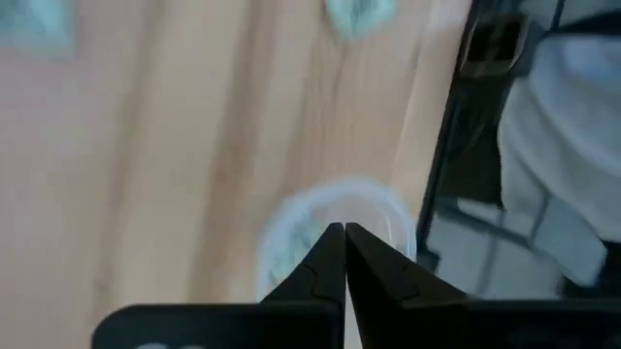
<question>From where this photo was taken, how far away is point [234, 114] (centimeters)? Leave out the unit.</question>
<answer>18.2</answer>
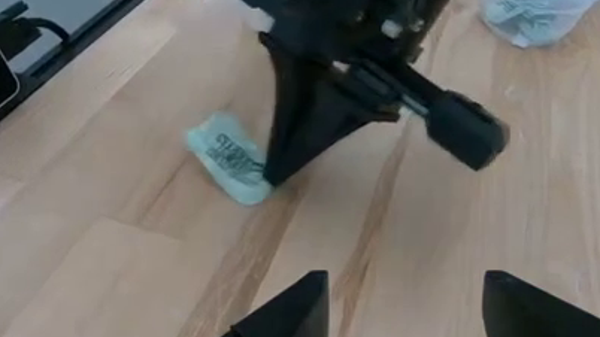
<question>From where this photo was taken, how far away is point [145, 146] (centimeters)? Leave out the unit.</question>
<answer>29.5</answer>
